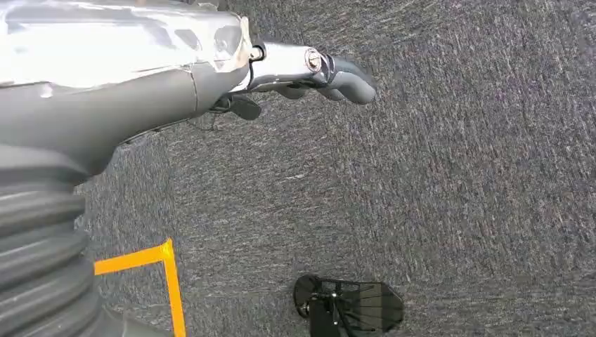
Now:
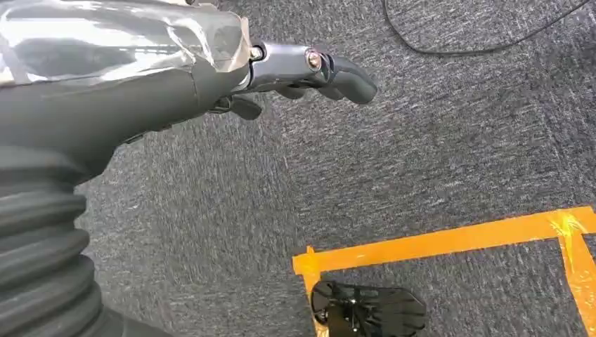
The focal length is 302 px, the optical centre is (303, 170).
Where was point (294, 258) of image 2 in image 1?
hidden
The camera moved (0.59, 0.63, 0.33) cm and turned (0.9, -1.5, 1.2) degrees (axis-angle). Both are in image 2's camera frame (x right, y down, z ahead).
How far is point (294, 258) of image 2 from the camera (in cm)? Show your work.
In image 1: hidden, so can't triangulate
Depth ≈ 61.8 cm
